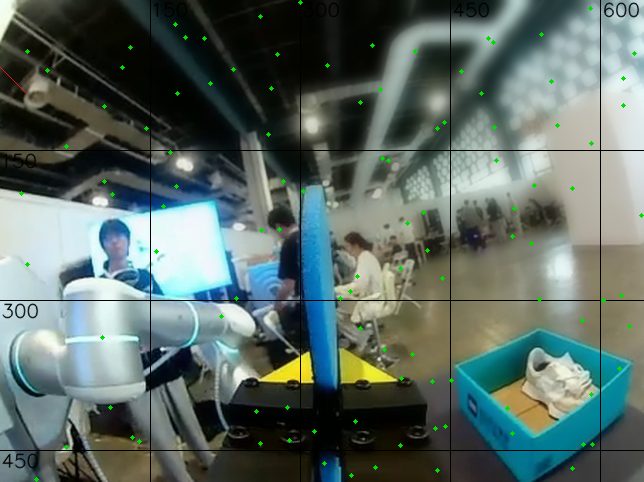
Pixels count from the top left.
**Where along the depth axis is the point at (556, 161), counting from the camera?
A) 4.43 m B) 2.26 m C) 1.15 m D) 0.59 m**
A

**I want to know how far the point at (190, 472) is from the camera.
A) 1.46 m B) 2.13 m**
A

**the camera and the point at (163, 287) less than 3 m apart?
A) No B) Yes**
B

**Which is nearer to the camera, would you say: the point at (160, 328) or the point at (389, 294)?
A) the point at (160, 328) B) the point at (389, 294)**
A

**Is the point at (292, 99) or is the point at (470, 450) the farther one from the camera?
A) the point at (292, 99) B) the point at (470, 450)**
A

